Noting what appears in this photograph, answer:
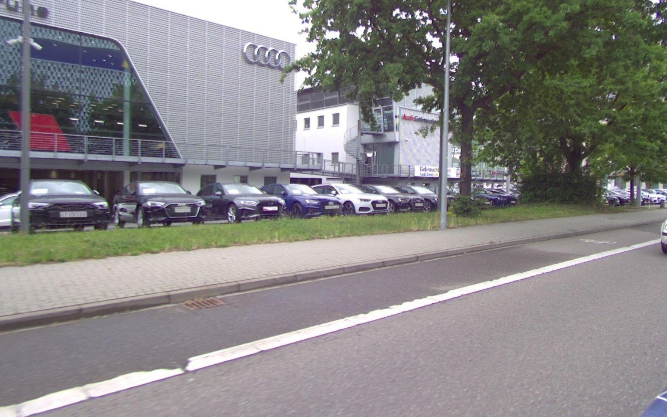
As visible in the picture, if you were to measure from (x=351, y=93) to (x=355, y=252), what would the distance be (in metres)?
10.3

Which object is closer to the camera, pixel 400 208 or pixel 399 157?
pixel 400 208

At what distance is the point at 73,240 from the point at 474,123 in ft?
44.5

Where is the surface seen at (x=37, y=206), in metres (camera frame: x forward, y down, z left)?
(9.74, -0.05, 6.77)

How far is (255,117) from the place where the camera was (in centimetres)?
3088

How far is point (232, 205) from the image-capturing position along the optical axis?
13469mm

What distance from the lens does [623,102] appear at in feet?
75.3

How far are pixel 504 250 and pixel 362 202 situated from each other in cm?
704

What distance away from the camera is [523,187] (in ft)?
87.2

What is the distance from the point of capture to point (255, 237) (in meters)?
9.48

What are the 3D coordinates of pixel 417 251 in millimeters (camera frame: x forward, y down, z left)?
(9068, 846, -1738)

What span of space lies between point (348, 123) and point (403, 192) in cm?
2530

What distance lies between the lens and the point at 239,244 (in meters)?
8.85

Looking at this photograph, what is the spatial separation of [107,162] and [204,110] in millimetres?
6815

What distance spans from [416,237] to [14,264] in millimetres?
8185

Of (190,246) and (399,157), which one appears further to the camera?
(399,157)

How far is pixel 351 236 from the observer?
34.7ft

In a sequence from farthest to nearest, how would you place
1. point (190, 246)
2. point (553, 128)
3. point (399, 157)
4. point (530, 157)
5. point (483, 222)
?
point (399, 157)
point (530, 157)
point (553, 128)
point (483, 222)
point (190, 246)

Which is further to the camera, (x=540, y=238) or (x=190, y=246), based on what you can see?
(x=540, y=238)

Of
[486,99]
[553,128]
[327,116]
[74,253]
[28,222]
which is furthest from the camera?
[327,116]

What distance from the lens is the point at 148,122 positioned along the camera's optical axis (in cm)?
3951

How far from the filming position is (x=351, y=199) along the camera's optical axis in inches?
656

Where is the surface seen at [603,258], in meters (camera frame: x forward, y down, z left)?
(9.26, 0.99, -5.64)
